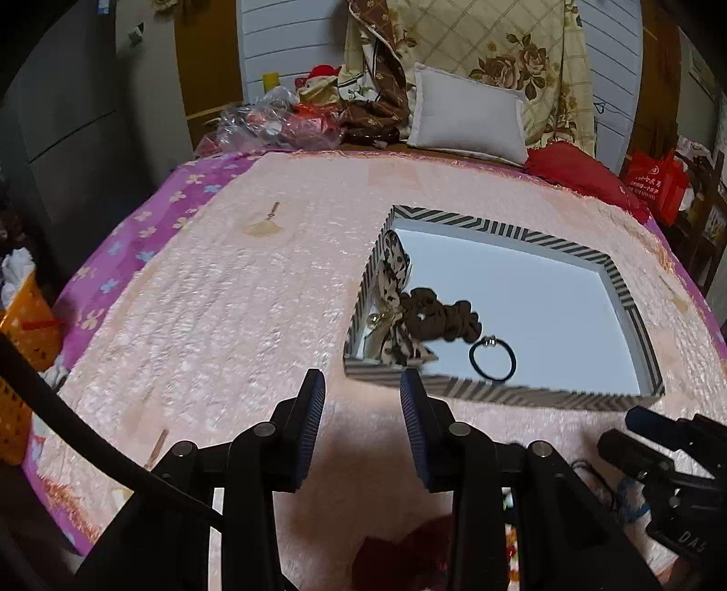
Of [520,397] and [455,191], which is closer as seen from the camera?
[520,397]

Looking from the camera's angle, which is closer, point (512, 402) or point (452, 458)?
point (452, 458)

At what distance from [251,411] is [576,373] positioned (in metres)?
0.297

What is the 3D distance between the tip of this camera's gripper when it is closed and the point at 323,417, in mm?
88

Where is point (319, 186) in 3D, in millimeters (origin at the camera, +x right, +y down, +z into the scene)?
(-79, -212, 463)

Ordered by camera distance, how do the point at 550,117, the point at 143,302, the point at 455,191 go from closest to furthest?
the point at 143,302
the point at 455,191
the point at 550,117

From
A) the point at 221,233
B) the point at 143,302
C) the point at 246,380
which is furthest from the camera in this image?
the point at 221,233

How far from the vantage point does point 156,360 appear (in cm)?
22.3

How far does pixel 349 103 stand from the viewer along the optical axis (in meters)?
0.720

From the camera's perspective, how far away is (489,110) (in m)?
0.696

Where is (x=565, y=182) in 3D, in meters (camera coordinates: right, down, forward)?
(0.530, -0.323, 0.540)

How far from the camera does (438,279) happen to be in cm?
29.3

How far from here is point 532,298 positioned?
274mm

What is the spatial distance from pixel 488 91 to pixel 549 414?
102.9 cm

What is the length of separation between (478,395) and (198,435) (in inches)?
8.76

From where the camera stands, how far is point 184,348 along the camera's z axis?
0.236 metres

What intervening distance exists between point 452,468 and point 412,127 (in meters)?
0.927

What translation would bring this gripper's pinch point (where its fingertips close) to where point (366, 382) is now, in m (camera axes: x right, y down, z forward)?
(0.002, 0.026, 0.084)

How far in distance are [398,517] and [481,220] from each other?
326mm

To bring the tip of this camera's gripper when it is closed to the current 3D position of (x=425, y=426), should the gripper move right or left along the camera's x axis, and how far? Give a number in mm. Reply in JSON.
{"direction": "right", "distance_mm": 19}

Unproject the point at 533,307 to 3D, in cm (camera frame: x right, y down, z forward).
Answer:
(18.5, 0.2, 26.5)

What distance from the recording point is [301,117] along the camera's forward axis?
0.708 metres

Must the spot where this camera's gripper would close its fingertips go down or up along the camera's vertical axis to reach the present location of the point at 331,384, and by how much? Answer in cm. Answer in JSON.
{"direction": "down", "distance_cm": 2.8}

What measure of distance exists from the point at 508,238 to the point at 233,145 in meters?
0.734

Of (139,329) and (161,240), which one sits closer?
(139,329)

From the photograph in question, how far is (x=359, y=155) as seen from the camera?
578 mm

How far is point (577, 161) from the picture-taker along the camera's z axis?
552 mm
